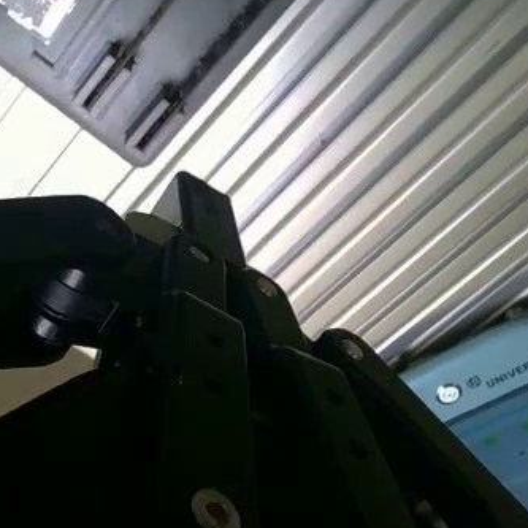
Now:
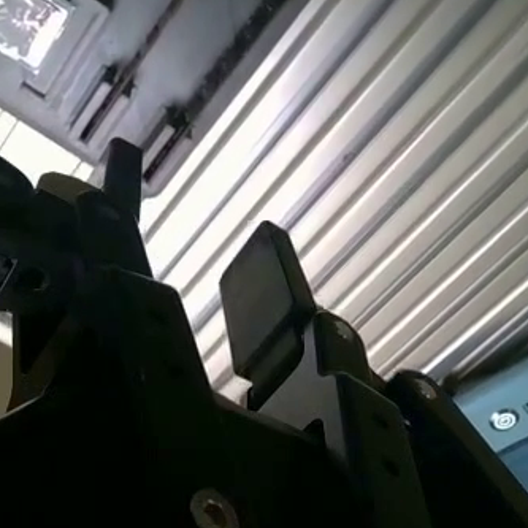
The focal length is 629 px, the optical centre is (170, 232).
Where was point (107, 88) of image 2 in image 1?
[110, 61]
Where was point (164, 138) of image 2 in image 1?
[159, 111]
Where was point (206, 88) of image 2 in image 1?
[201, 68]
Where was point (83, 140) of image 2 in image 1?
[85, 107]
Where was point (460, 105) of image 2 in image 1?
[426, 101]
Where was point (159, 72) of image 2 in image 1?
[158, 51]
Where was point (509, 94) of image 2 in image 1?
[470, 95]
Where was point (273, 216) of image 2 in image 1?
[254, 188]
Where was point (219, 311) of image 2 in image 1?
hidden
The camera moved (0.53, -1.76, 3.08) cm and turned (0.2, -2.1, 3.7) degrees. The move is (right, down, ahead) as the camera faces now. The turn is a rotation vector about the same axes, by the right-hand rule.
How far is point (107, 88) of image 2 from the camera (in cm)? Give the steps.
In image 1: (110, 61)
Lens distortion: small
Without the rotation = (110, 61) rotated by (-0.2, 2.1, -3.7) degrees = (122, 67)
Disparity in y = 67 − 88 = -21 px
Pixels from centre = 67 − 232 = -165 px
Depth = (focal length × move down − pixels from centre × move ahead) / disparity = (629 × (-1.76) − (-165) × 3.08) / (-21) = (-1107.04 − (-508.2)) / (-21) = -598.84 / (-21) = 28.5 cm
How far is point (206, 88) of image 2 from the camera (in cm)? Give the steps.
In image 1: (201, 68)
Lens distortion: small
Without the rotation = (201, 68) rotated by (-0.2, 2.1, -3.7) degrees = (214, 68)
Disparity in y = 68 − 88 = -20 px
Pixels from centre = 68 − 232 = -164 px
Depth = (focal length × move down − pixels from centre × move ahead) / disparity = (629 × (-1.76) − (-164) × 3.08) / (-20) = (-1107.04 − (-505.12)) / (-20) = -601.92 / (-20) = 30.1 cm
